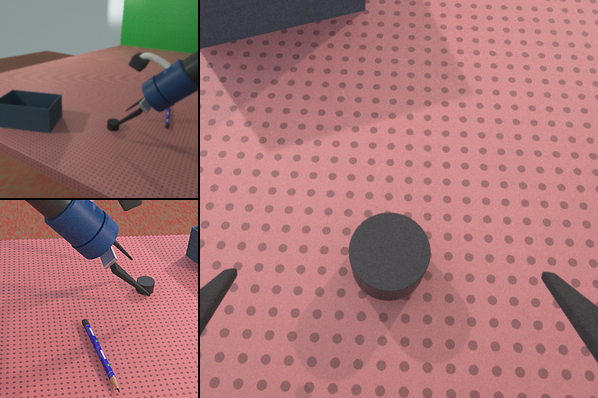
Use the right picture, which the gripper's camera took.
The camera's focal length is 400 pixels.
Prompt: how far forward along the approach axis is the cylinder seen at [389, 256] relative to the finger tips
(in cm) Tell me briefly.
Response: 1.4 cm forward.

